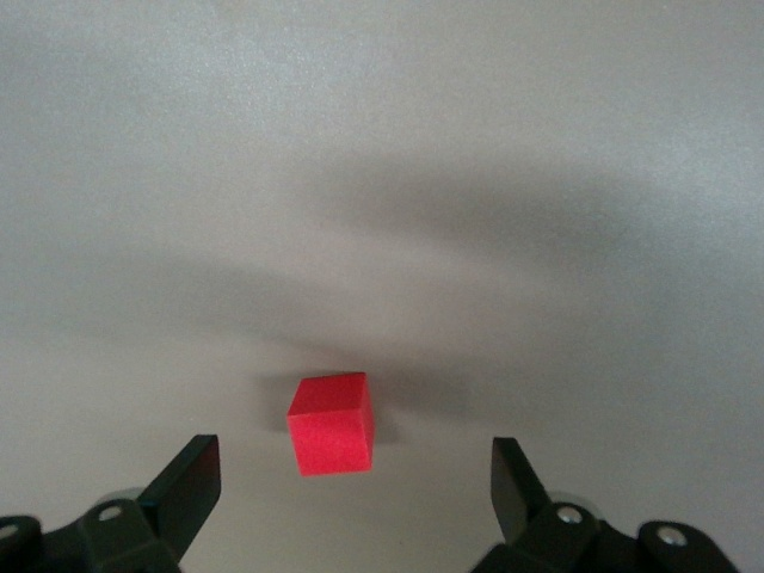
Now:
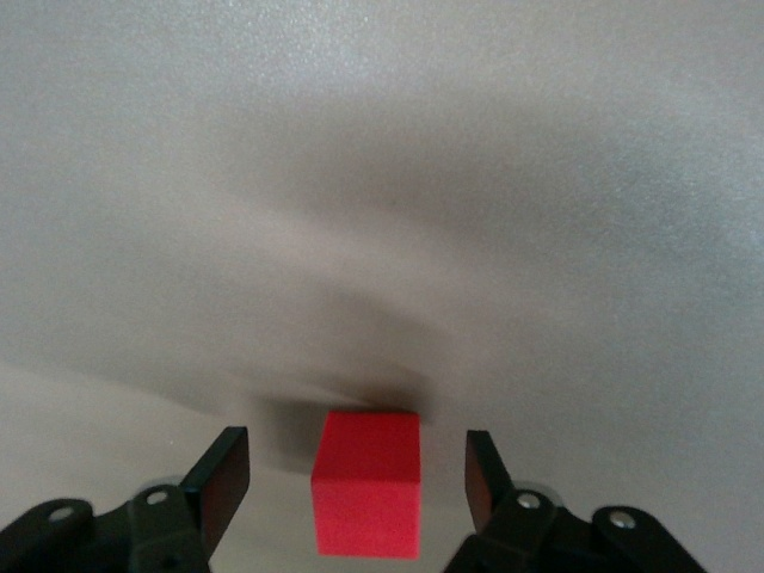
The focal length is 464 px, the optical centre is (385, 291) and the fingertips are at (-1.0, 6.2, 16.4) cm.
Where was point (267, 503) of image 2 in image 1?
[259, 459]
